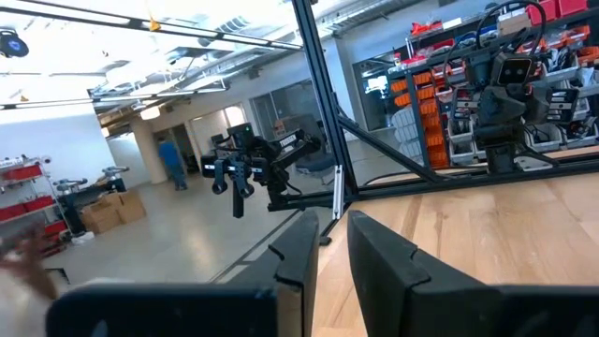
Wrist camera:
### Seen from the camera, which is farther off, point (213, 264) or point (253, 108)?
point (253, 108)

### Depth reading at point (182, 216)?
4.35 m

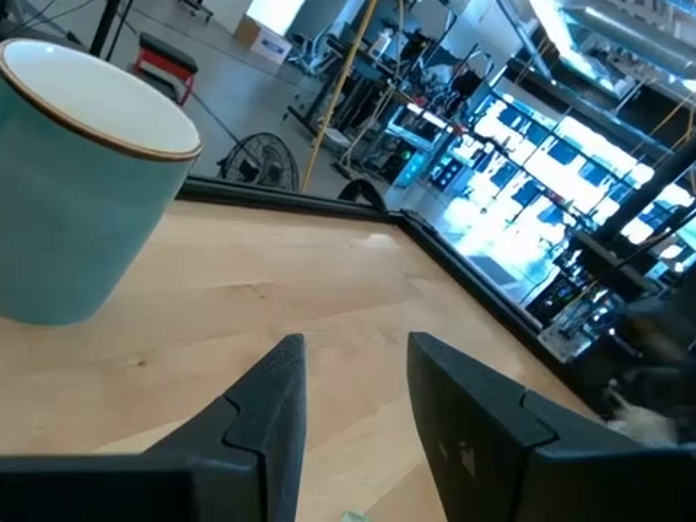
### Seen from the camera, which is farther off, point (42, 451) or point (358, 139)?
point (358, 139)

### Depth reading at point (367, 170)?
4.16 m

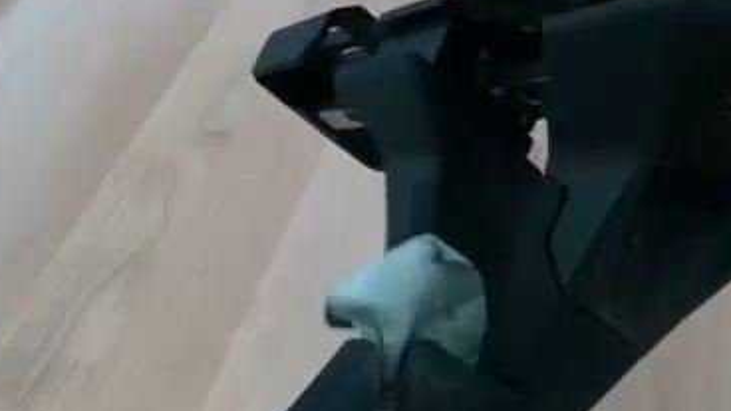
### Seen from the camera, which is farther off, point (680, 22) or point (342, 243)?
point (342, 243)

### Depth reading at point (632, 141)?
0.11 m

